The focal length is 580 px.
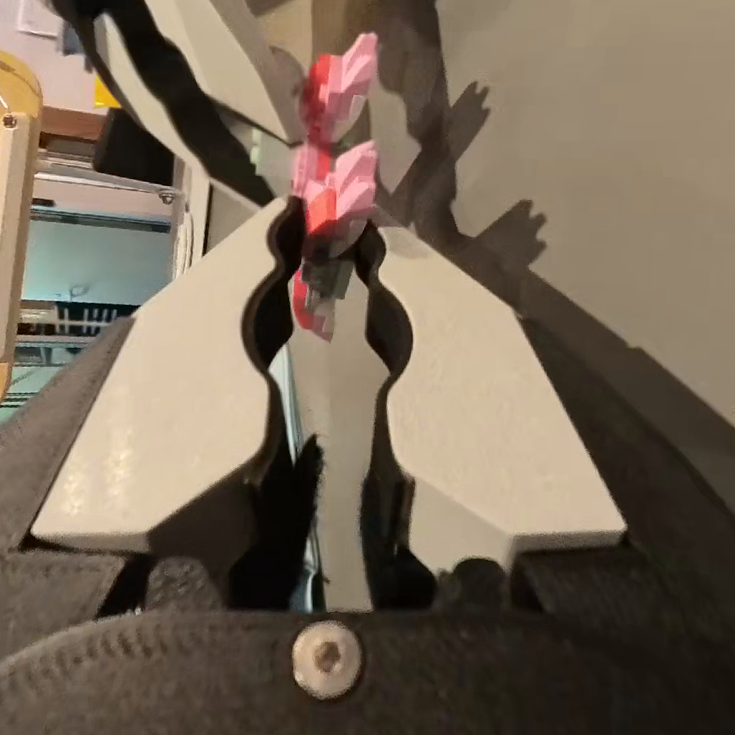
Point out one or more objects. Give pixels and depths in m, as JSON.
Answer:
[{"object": "model", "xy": [351, 182], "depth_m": 0.112}]

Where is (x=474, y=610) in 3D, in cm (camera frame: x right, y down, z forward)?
(1.0, 2.3, 6.3)

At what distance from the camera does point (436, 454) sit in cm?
7.7

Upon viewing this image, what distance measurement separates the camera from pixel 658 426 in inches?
4.24

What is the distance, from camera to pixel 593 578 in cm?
6.7

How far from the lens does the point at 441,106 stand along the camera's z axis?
0.165 meters

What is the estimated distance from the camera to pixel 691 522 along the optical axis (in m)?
0.072

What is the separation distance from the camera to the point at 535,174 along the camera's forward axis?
132 mm

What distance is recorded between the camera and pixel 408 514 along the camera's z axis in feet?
0.251

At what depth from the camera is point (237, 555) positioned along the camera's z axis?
77 millimetres
